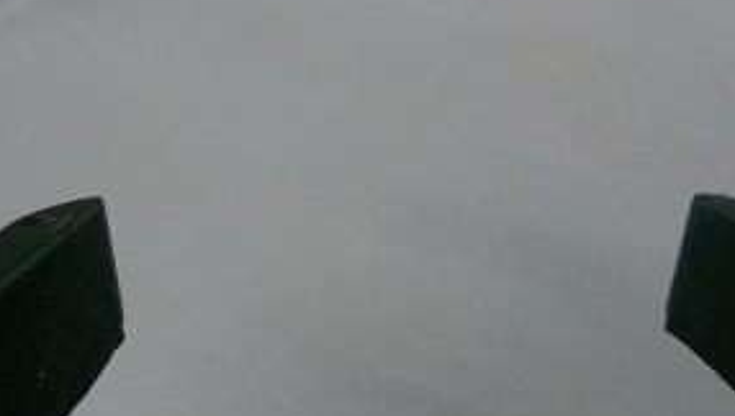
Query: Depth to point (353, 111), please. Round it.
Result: ~23 centimeters
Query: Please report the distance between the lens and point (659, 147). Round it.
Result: ~20 centimeters
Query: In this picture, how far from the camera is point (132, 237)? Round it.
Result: ~20 centimeters
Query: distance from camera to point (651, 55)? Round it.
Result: ~23 centimeters
